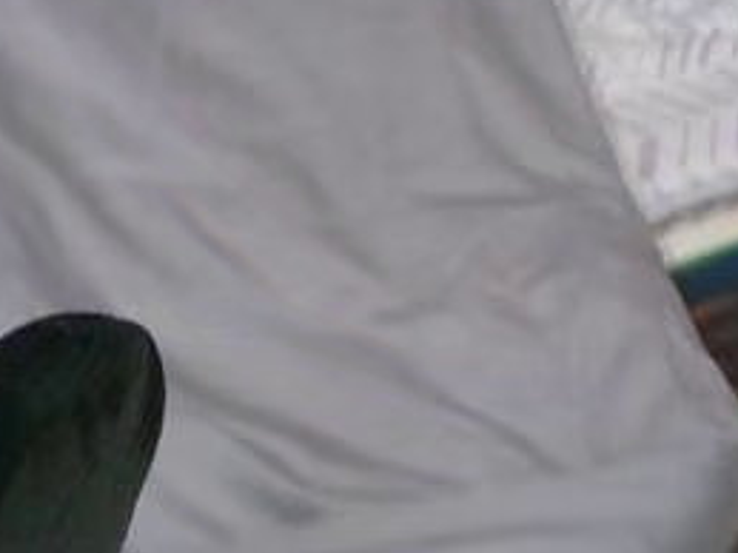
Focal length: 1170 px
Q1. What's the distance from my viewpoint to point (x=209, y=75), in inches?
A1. 24.4 in

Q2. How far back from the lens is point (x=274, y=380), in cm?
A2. 46.1 cm

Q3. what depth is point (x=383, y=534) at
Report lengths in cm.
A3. 36.3 cm

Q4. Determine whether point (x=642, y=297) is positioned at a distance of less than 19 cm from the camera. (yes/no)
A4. no

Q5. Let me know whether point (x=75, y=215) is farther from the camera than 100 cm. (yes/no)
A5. no

